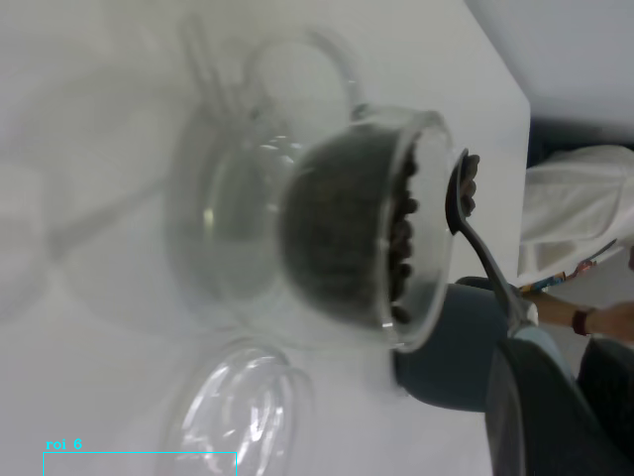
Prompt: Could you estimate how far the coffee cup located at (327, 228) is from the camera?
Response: approx. 20.4 cm

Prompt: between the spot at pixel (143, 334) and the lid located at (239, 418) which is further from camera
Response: the lid located at (239, 418)

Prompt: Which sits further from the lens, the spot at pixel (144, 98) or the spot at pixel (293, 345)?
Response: the spot at pixel (293, 345)

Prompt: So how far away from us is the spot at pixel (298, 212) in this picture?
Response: approx. 21.5 cm

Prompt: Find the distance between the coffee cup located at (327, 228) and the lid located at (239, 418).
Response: approx. 11.3 cm

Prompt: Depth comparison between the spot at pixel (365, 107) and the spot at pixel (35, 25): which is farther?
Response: the spot at pixel (365, 107)

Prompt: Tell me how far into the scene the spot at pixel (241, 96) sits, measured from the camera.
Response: approx. 24.7 cm

